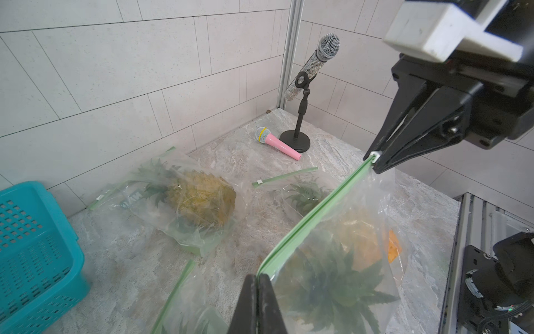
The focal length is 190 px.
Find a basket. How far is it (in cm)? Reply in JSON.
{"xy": [43, 283], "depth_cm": 33.8}
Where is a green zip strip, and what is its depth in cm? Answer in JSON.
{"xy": [256, 184], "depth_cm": 52.8}
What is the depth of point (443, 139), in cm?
18.1
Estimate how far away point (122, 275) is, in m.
0.35
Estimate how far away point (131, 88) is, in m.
0.42
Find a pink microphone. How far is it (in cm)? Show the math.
Pixel: (264, 136)
Opposite edges: (256, 130), (294, 158)
Apparent size = √((294 - 256)² + (158 - 130)²) = 47 px
Real size ≈ 15.8 cm
Distance = focal length · real size / apparent size = 190 · 15.8 / 47 = 63.9 cm
